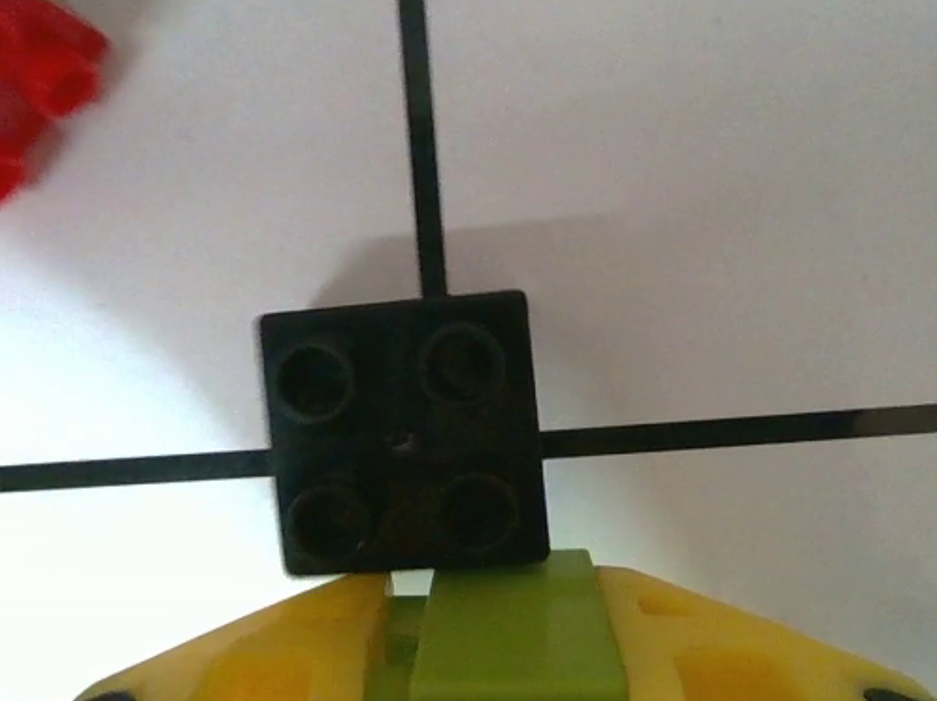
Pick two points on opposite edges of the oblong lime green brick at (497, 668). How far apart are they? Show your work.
Physical size ≈ 1.8 cm
Edges: (413, 668), (623, 668)
Size in pixels = 623 - 413 = 210 px
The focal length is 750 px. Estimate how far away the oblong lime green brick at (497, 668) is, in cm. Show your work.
Distance = focal length · physical size / size in pixels = 750 · 1.8 / 210 = 6.4 cm
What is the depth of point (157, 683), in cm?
6.5
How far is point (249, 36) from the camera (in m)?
0.102
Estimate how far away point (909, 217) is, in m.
0.099
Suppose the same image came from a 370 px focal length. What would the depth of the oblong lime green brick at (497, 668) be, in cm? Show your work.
Distance = focal length · physical size / size in pixels = 370 · 1.8 / 210 = 3.2 cm
